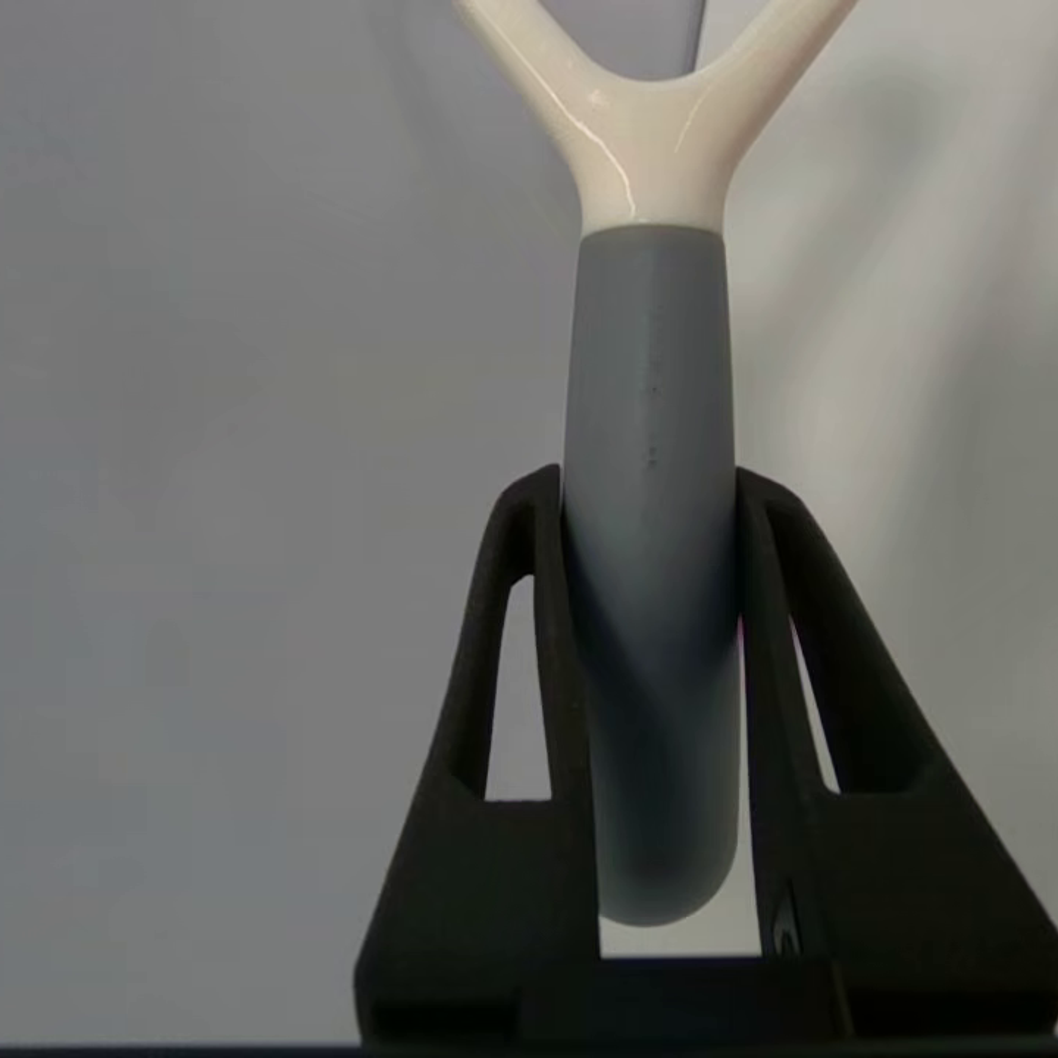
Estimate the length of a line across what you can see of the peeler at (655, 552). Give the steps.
Actual size ≈ 10.5 cm
Edge pixels: (655, 81), (655, 925)
Size in pixels = 925 − 81 = 844 px
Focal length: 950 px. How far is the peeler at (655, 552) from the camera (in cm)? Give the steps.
Distance from the camera = focal length × actual size / size in pixels = 950 × 10.5 / 844 = 11.8 cm
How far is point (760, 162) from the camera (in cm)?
21.4
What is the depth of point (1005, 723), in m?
0.194
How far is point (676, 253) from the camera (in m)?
0.116
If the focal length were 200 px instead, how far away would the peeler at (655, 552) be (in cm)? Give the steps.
Distance from the camera = focal length × actual size / size in pixels = 200 × 10.5 / 844 = 2.5 cm
